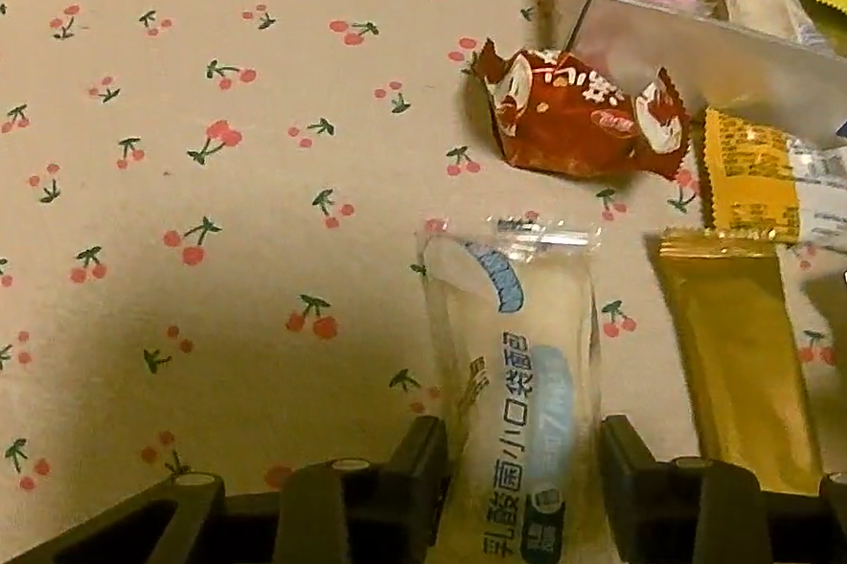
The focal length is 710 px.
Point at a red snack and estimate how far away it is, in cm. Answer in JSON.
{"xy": [561, 117], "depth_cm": 20.4}
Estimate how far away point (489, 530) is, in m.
0.14
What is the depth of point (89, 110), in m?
0.20
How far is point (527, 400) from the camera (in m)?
0.15
